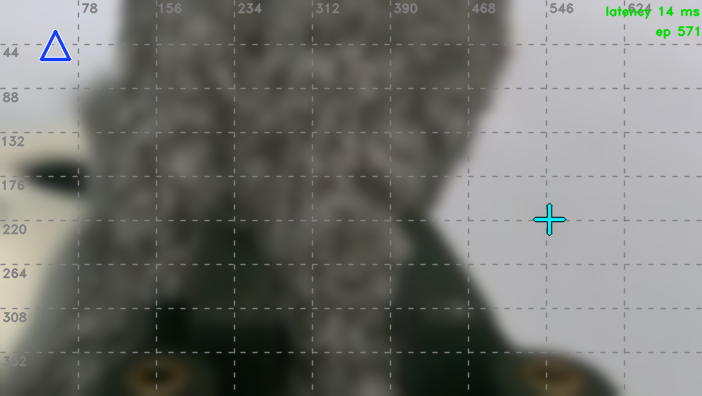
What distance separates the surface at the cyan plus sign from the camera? Along the camera's viewing axis, the surface at the cyan plus sign is 238 millimeters out.
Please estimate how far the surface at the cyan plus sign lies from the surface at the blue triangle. The distance separating the surface at the cyan plus sign and the surface at the blue triangle is roughly 199 millimeters.
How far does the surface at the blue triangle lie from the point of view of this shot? The range from the camera to the surface at the blue triangle is 284 millimeters.
